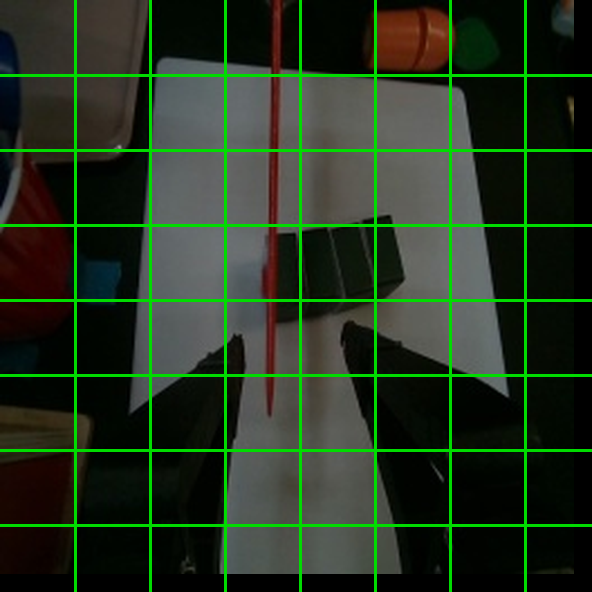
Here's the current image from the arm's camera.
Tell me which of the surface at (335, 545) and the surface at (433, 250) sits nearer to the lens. the surface at (335, 545)
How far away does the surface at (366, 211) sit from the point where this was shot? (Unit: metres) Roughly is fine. ~0.28 m
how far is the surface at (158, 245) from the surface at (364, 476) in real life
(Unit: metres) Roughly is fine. ~0.19 m
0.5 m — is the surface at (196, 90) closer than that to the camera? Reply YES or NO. YES
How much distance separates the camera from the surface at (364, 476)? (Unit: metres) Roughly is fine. ~0.24 m
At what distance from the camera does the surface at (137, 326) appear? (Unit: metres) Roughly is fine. ~0.24 m
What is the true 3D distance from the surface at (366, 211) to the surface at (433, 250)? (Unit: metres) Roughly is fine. ~0.06 m
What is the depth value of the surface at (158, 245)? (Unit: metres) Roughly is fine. ~0.25 m
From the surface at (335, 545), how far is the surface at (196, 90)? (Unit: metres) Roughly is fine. ~0.28 m
